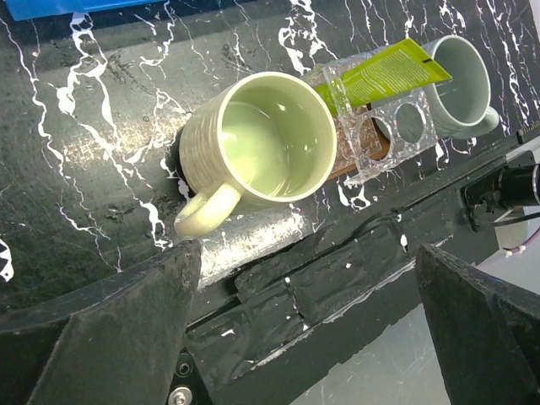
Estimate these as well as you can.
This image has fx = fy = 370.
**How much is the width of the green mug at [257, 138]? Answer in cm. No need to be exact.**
8 cm.

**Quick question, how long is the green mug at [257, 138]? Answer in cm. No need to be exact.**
12 cm.

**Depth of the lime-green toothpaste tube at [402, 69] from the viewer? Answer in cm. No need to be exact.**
25 cm.

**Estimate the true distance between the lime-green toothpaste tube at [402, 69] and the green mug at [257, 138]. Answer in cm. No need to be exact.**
14 cm.

